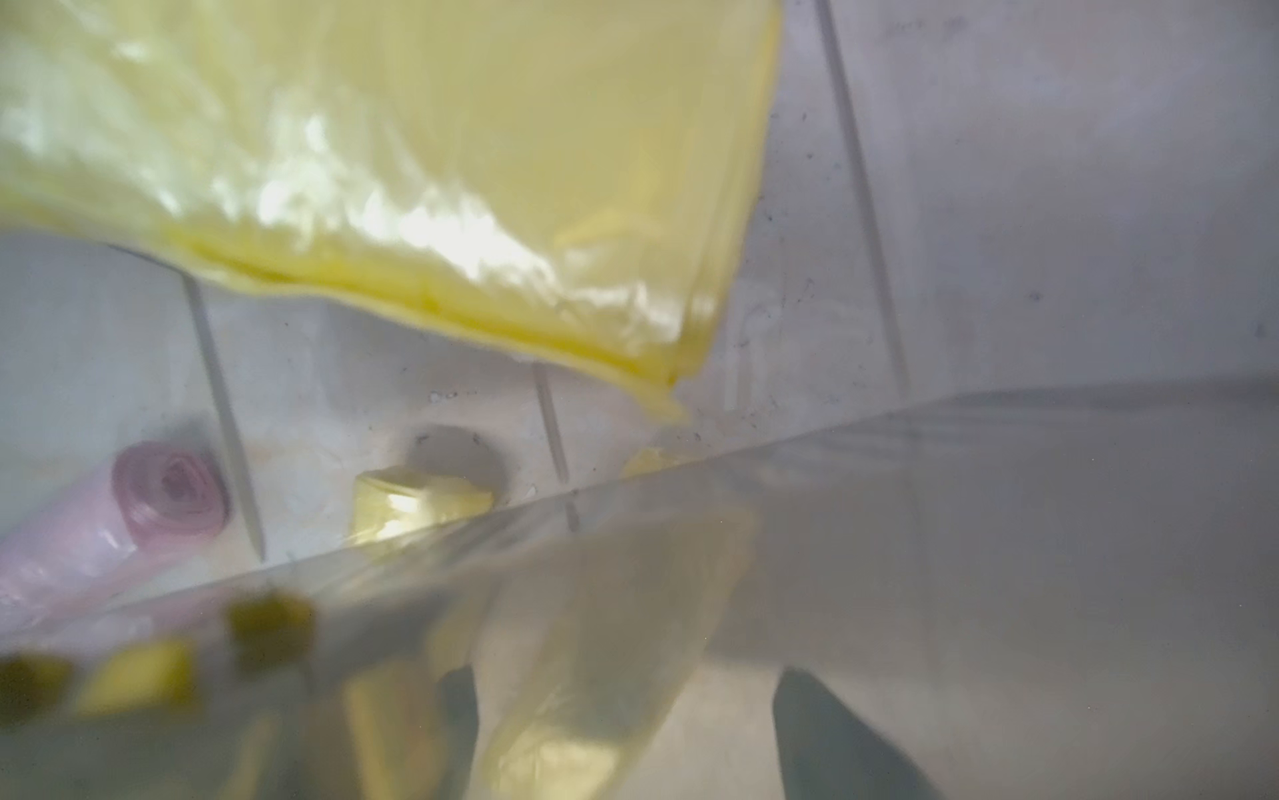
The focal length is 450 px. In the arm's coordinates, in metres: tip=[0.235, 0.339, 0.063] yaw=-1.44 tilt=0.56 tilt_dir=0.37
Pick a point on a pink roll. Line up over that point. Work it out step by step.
Pink roll: pixel (144, 512)
Where the gripper would land: (656, 607)
Error right in the picture ≈ -0.157 m
Error up in the picture ≈ 0.029 m
Picture right, in the arm's axes = (cos(yaw), sin(yaw)) = (cos(-1.44), sin(-1.44)) = (0.130, -0.991)
Picture up, in the arm's axes = (-sin(yaw), cos(yaw)) = (0.991, 0.130)
Move = error right · picture right + error up · picture up = -0.157 · (0.130, -0.991) + 0.029 · (0.991, 0.130) = (0.008, 0.159) m
Goal = tip + move = (0.235, 0.339) + (0.008, 0.159) = (0.243, 0.498) m
Distance to move = √(0.008² + 0.159²) = 0.159 m
Lined up before the move (within 0.02 m)? 0.159 ≥ 0.02, so no
